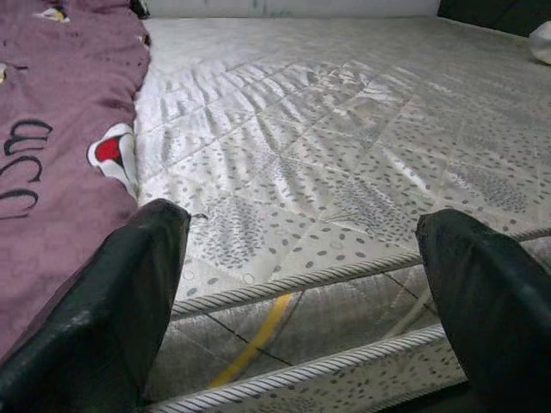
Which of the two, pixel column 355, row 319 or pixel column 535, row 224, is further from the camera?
pixel column 535, row 224
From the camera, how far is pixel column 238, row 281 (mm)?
278 millimetres
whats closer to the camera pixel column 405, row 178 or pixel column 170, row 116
pixel column 405, row 178
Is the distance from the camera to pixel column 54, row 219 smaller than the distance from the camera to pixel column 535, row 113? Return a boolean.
true
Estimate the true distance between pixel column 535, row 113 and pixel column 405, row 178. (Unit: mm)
390 millimetres
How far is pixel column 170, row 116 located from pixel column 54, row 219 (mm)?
302 millimetres
